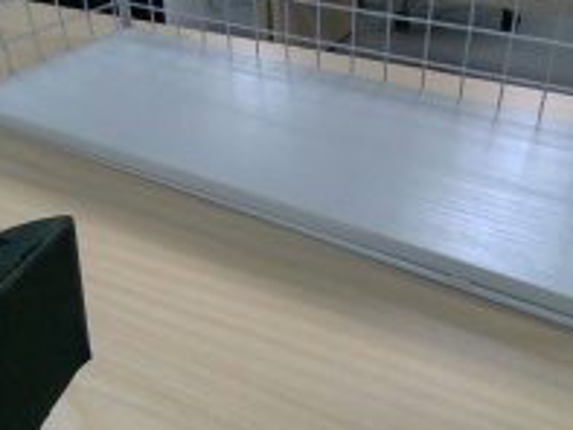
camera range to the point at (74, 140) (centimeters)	36.7
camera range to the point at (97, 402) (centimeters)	23.5
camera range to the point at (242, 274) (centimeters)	28.9
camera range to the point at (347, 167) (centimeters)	34.6
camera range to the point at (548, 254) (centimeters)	26.7
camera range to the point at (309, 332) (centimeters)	25.8
